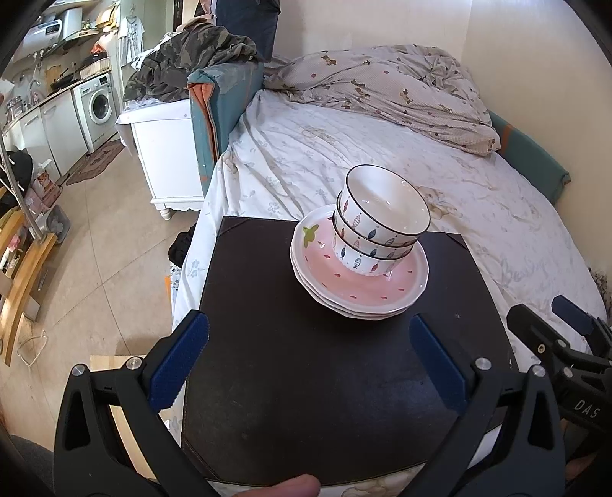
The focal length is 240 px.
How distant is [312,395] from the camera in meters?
0.22

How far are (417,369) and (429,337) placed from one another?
0.23m

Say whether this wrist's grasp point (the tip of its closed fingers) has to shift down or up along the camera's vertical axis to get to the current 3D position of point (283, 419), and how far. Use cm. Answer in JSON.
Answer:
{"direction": "down", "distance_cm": 15.1}

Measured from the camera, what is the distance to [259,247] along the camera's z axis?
35.8 centimetres

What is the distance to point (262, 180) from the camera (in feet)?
1.56

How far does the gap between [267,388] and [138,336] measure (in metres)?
0.71

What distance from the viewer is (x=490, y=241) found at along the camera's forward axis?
1.405ft

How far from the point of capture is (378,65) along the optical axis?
35.25 inches

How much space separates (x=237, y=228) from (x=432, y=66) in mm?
1656

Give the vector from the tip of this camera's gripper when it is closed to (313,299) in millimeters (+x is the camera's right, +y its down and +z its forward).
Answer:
(7, 38, 178)

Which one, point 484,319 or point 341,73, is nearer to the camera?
point 484,319

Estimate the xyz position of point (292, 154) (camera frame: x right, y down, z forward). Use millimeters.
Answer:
(-41, -230, 566)

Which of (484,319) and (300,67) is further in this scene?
(300,67)

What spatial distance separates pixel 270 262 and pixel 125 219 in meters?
1.14

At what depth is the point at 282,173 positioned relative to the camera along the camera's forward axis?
1.679 feet

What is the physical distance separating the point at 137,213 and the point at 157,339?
75.2cm

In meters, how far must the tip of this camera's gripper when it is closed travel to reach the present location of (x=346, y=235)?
0.15

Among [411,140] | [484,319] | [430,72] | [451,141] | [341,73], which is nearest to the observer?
[484,319]

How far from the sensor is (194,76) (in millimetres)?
359

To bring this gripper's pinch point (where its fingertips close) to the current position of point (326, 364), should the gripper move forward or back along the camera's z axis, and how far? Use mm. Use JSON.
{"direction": "forward", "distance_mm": 120}

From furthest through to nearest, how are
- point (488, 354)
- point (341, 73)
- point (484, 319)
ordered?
point (341, 73)
point (484, 319)
point (488, 354)

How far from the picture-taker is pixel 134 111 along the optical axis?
0.56m

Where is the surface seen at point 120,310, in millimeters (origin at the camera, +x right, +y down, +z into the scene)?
(-730, 252, 673)

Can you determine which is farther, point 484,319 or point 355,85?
point 355,85

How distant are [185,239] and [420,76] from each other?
158.9 centimetres

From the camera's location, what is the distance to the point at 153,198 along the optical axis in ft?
2.94

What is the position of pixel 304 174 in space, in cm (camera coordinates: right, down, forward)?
(-0.9, -16.1, 51.4)
